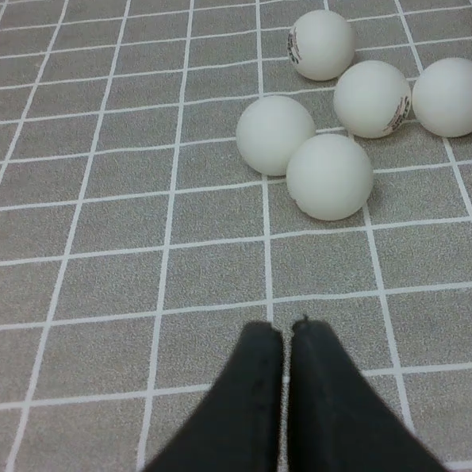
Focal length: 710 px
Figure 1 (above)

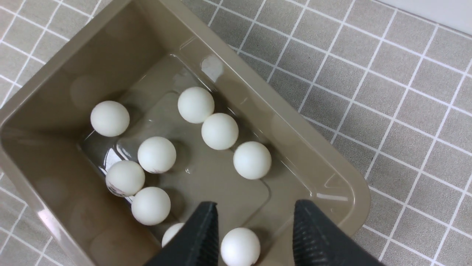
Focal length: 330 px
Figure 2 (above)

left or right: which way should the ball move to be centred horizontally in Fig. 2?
right
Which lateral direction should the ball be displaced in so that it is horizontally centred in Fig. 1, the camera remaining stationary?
left
